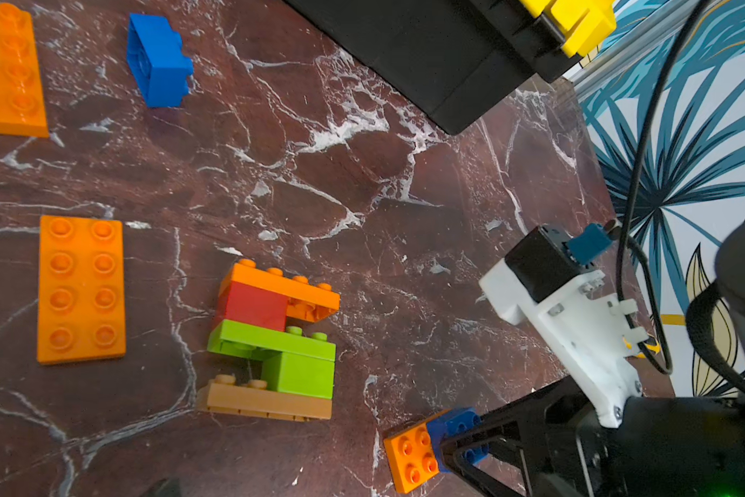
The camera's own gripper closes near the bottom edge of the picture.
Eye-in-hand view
(1) Quick one: is the orange oblong brick @ (312,300) leftward of the tool tip? True or false?
Solution: true
(2) What is the forward (approach-axis) distance from the jaw tips to the orange oblong brick @ (312,300) in centimeters?
Solution: approximately 12.0 centimetres
(3) Compute the x-y correction (gripper frame, no approach) needed to point the gripper at the small blue lego brick @ (161,68). Answer in centimeters.
Solution: left 10.7 centimetres; up 9.9 centimetres
